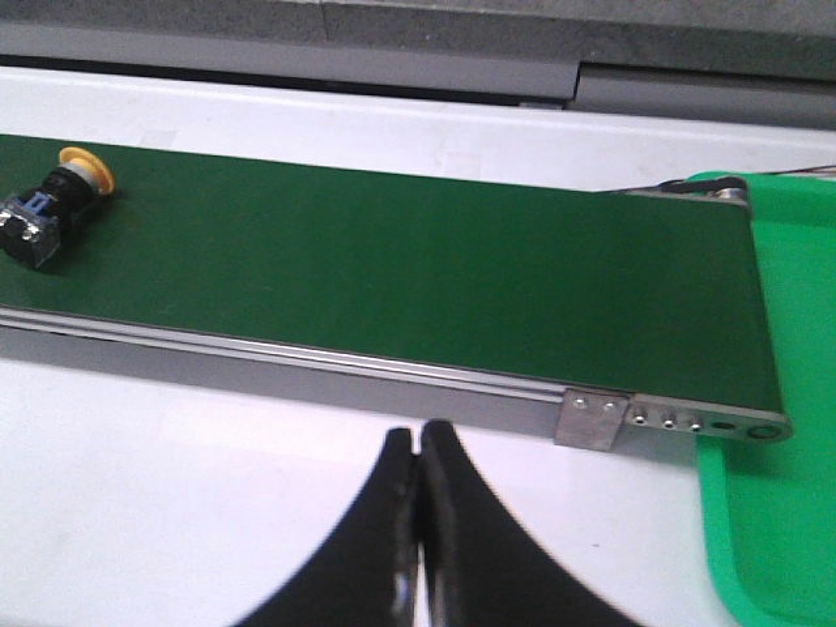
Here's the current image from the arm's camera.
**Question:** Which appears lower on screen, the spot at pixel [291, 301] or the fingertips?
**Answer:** the fingertips

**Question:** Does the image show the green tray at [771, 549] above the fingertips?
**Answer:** no

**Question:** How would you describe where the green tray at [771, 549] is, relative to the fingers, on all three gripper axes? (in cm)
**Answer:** 18.6 centimetres to the right; 17.3 centimetres down; 17.2 centimetres forward

